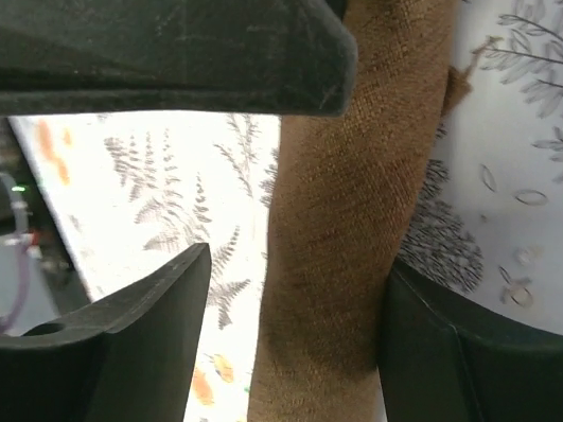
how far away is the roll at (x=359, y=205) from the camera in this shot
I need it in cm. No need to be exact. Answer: 11 centimetres
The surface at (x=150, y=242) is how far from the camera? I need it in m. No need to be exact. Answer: 0.28 metres
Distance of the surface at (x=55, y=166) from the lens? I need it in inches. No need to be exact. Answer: 15 inches
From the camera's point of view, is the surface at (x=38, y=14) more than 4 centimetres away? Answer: yes
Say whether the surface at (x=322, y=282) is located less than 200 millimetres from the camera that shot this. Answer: yes
